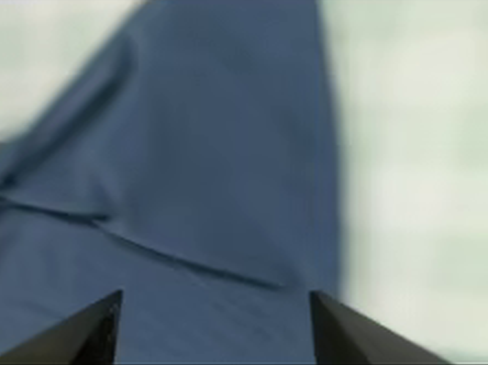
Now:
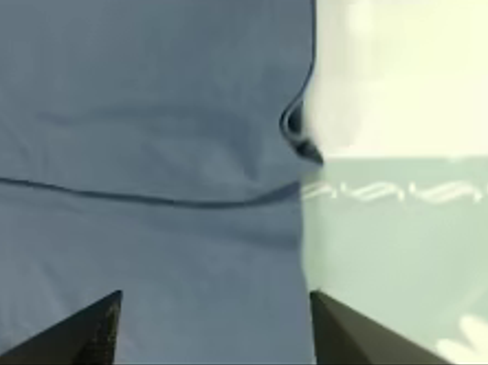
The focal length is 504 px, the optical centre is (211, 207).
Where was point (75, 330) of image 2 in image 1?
on the gripper
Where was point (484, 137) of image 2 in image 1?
out of view
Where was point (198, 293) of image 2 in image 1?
out of view
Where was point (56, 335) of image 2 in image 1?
on the gripper
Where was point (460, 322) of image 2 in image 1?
out of view
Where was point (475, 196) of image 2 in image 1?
out of view
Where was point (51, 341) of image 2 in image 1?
on the gripper
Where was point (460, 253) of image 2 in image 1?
out of view
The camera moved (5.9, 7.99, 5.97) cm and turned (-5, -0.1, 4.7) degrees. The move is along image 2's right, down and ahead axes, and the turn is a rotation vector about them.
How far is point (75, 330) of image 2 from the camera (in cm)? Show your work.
In image 1: it moves with the camera, so can't triangulate
Depth by eye ≈ 15.3 cm
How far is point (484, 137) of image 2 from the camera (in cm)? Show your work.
In image 1: out of view, so can't triangulate
Depth by eye ≈ 23.9 cm
